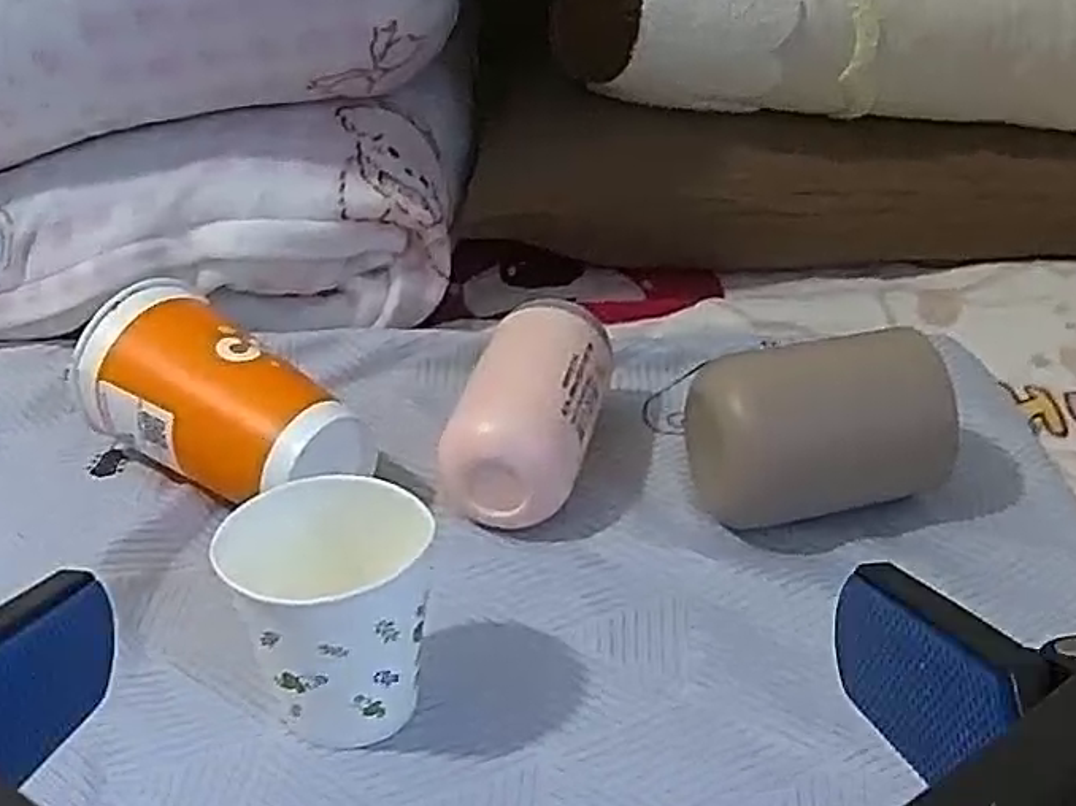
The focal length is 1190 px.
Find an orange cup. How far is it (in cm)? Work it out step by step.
Location: (178, 384)
Opposite edges: (174, 470), (264, 351)
Span in the image = sqrt((264 - 174)^2 + (470 - 351)^2) = 149 px
Physical span ≈ 6.6 cm
Depth = focal length * physical span / span in the image = 1190 * 6.6 / 149 = 52.7 cm
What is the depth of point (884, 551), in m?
0.471
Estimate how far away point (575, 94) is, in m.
0.744
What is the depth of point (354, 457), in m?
0.501
